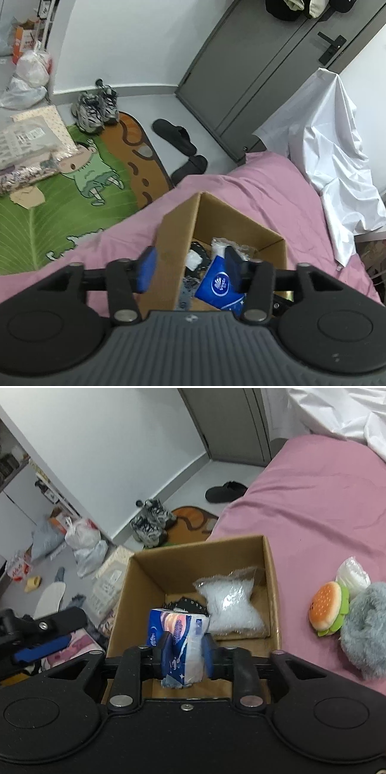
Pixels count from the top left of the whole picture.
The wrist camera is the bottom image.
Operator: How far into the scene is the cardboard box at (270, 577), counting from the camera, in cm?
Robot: 16.9
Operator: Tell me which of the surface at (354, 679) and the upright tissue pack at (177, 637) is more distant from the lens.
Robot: surface at (354, 679)
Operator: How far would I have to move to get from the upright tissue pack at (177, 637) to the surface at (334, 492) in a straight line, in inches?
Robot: 13.1
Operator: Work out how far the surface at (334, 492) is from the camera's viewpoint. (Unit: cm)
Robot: 28.5
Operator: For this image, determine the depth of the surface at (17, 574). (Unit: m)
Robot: 1.470
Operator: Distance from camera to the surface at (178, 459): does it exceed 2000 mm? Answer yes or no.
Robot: No
